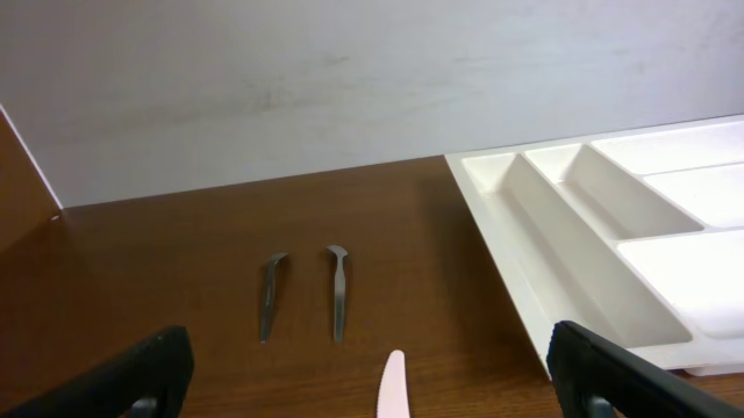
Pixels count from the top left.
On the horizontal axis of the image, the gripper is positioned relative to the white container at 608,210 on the left.
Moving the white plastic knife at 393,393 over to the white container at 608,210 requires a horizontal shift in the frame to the right.
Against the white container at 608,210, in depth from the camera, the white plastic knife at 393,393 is closer.
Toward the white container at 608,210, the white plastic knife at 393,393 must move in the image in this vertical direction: up.
